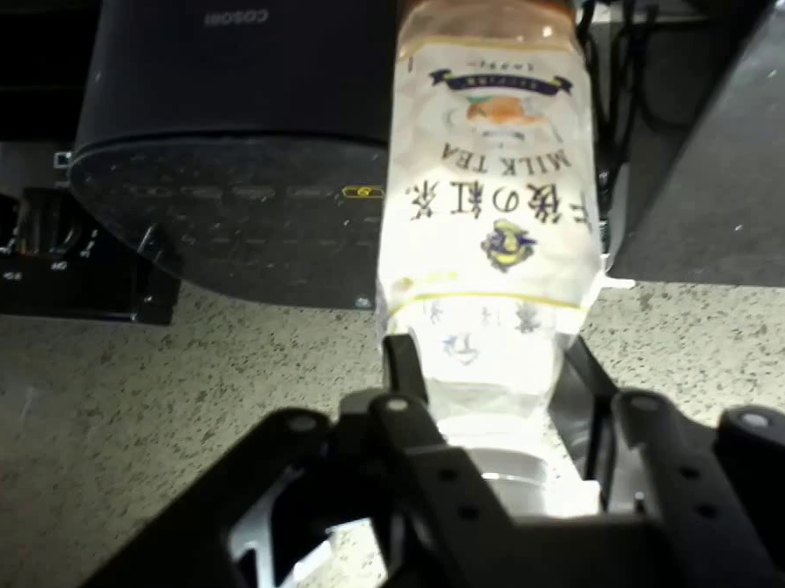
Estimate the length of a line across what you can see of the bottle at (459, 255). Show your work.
Actual size ≈ 5.8 cm
Edge pixels: (379, 254), (600, 259)
Size in pixels = √((600 − 379)² + (259 − 254)²) = 221 px
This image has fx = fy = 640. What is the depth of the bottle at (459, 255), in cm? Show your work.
Depth = focal length × actual size ÷ size in pixels = 640 × 5.8 ÷ 221 = 16.8 cm
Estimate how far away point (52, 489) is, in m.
0.594
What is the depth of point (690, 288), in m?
0.530
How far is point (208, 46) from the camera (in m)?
0.328
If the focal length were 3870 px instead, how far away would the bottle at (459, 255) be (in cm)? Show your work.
Depth = focal length × actual size ÷ size in pixels = 3870 × 5.8 ÷ 221 = 101.6 cm
